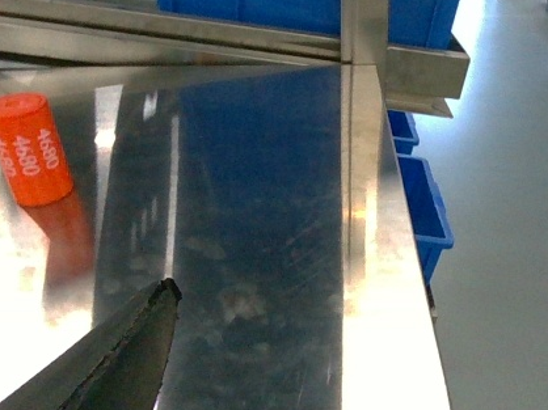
1. lateral offset of the large round orange capacitor at (19, 119) from the gripper fingers? [cm]
left 25.9
2. How far ahead of the fingertips is the large round orange capacitor at (19, 119), measured along the gripper's pointing direction? [cm] Leave out the unit.
28.8
